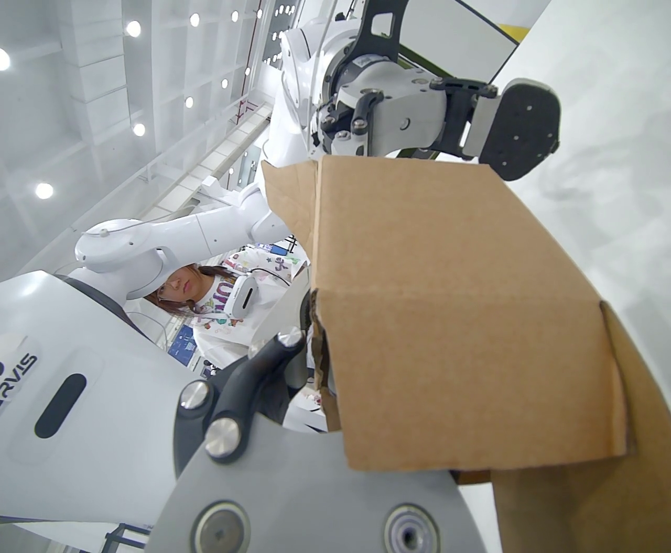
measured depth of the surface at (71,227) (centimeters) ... 385
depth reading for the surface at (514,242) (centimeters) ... 7
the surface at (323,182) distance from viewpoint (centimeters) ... 10
